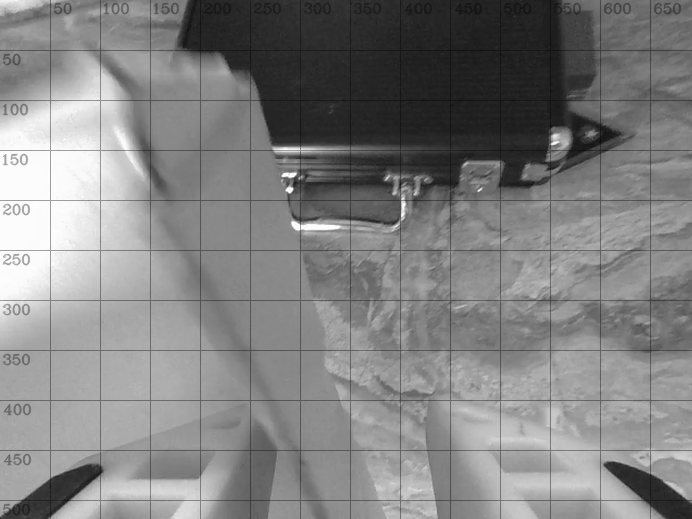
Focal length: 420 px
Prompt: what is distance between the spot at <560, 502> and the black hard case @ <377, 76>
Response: 0.287 meters

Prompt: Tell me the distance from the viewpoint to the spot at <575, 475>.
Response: 0.060 meters

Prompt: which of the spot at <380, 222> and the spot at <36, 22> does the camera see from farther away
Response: the spot at <36, 22>

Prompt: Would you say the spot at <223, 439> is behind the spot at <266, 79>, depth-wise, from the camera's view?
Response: nope

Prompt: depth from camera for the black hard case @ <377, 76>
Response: 0.295 meters

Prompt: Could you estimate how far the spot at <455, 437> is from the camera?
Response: 0.072 meters

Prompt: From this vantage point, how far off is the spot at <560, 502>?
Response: 0.060 meters

